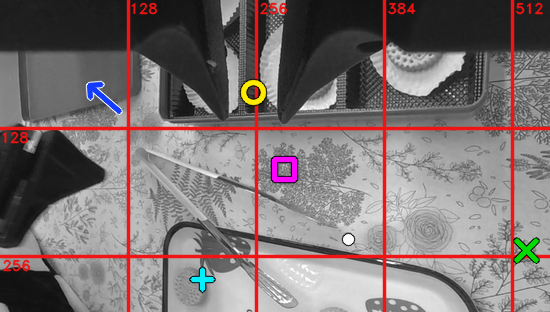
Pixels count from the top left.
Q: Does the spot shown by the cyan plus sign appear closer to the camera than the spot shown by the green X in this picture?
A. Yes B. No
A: B. No
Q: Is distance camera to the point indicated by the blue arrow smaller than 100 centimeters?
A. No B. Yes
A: B. Yes
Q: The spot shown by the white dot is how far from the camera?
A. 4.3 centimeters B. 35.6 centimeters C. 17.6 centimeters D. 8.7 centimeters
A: B. 35.6 centimeters
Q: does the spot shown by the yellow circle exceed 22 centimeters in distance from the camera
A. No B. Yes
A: B. Yes
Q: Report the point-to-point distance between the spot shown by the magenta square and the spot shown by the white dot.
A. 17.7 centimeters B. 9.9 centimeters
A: B. 9.9 centimeters
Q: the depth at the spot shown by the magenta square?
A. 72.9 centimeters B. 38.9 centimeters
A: B. 38.9 centimeters
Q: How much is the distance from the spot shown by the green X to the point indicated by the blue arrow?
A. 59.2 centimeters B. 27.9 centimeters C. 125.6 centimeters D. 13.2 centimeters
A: A. 59.2 centimeters
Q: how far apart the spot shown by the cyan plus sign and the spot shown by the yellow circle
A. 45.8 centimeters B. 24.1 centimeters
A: B. 24.1 centimeters
